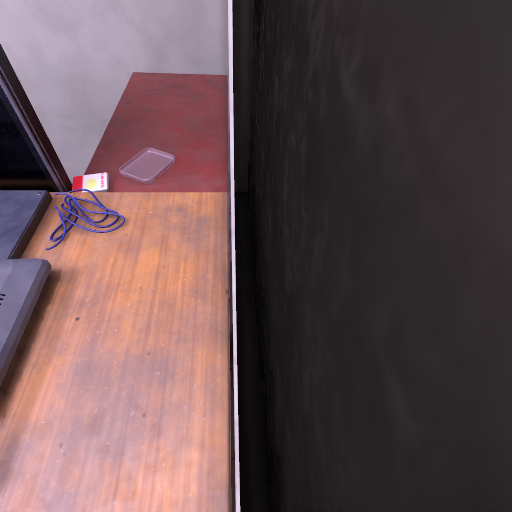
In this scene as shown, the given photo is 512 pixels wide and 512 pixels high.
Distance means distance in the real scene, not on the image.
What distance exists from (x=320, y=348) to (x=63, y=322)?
35.7 centimetres

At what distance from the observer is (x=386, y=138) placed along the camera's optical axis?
0.197 meters

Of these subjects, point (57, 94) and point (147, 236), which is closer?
point (147, 236)

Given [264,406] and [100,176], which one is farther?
[264,406]

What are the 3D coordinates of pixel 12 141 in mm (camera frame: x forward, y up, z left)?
(533, 200, 424)

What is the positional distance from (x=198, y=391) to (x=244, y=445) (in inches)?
30.90

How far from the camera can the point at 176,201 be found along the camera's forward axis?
1.992 ft

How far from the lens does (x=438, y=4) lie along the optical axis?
14.6 cm

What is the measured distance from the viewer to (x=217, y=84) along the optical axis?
39.66 inches

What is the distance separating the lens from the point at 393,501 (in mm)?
195

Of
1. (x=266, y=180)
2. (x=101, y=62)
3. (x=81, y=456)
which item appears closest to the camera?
(x=81, y=456)

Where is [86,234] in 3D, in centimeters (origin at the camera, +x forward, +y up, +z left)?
(54.0, 3.8, 29.9)

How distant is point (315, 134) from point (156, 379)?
361mm

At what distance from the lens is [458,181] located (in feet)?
0.443

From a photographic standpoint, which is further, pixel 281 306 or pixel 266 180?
pixel 266 180

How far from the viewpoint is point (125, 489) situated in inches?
12.62

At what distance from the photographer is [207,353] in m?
0.417

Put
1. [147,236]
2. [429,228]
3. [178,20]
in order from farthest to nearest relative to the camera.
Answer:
[178,20]
[147,236]
[429,228]

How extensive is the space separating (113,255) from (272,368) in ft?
1.606

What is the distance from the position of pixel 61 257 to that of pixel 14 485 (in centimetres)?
31.0

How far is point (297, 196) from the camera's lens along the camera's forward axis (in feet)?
1.514

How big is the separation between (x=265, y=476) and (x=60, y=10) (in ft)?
5.848

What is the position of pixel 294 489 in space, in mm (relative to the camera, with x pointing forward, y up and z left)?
(521, -397, -65)
